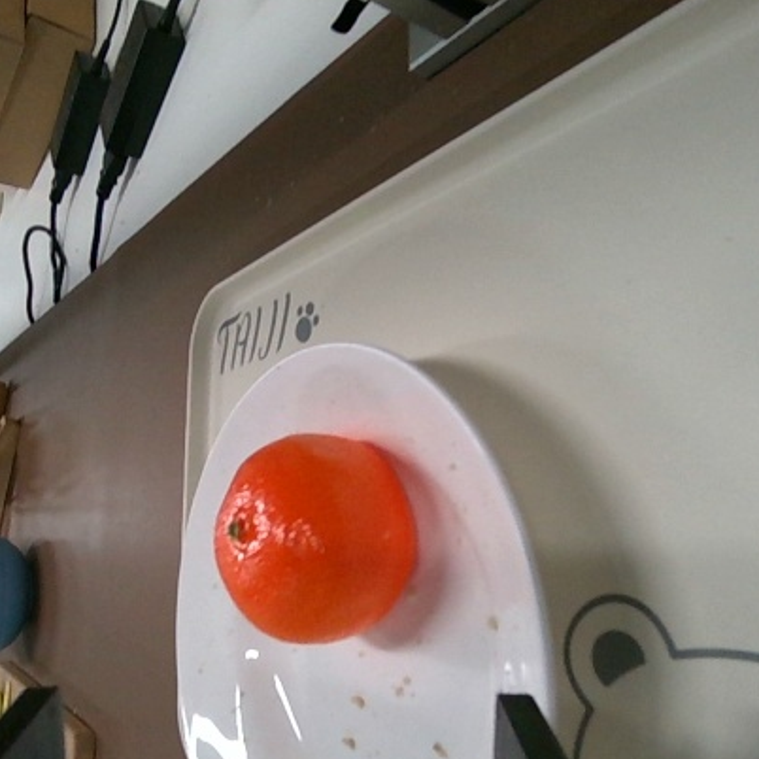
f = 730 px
Q1. What forward distance along the tool axis separates the fingertips from the plate at x=338, y=756 in inches? Digits only.
A1. 4.9

Q2. What forward distance along the tool axis separates the fingertips from the orange at x=314, y=523 in inches? Digits only.
A2. 3.0

Q3. Where does the plate at x=338, y=756 sit, left or right, with respect to the gripper?
A3. right

Q4. how far left right up down to get on the orange at x=314, y=523
(Unit: inches) Digits only. Use signs: + is right and up.
A4. 0.2, 1.0

